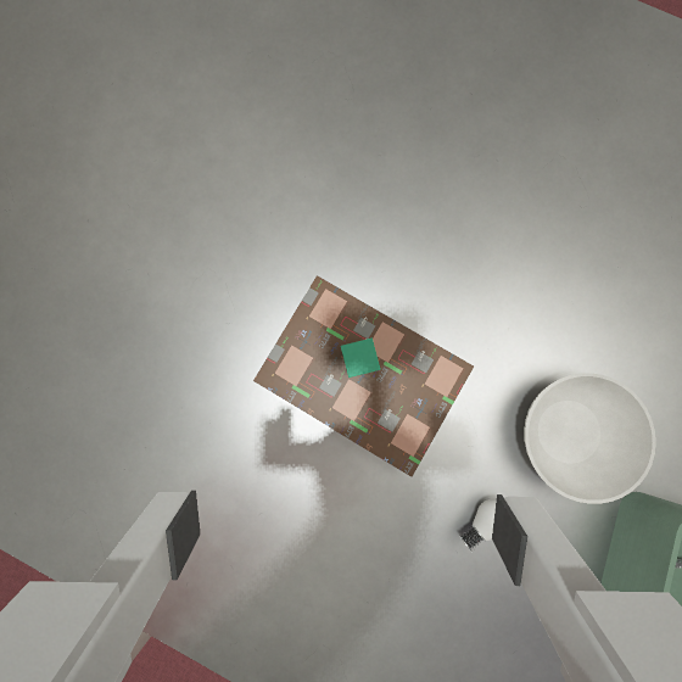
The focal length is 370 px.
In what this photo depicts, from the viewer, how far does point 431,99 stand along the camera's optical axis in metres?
0.404

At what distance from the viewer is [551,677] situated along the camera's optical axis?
35.2cm

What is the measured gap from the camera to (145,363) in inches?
15.21

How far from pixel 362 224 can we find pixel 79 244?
0.302 meters

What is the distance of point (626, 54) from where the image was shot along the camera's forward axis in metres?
0.404

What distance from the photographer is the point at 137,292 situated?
0.393 meters

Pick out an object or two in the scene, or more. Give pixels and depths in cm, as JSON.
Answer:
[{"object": "bowl", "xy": [590, 437], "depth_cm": 36.6}, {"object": "book", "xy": [373, 401], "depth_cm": 35.4}, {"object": "block", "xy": [361, 357], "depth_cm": 32.9}, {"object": "bulb", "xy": [481, 525], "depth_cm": 34.1}]

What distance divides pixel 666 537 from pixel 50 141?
70.6 centimetres

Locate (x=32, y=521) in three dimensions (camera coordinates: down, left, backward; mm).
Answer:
(181, 310, -375)

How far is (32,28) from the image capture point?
0.423 metres

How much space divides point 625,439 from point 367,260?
0.301m

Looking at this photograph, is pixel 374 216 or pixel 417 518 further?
pixel 374 216

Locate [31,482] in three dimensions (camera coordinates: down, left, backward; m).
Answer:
(0.144, 0.314, -0.379)

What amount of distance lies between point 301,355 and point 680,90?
1.606 feet

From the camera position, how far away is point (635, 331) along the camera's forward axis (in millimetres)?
378

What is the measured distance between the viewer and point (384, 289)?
0.387 meters
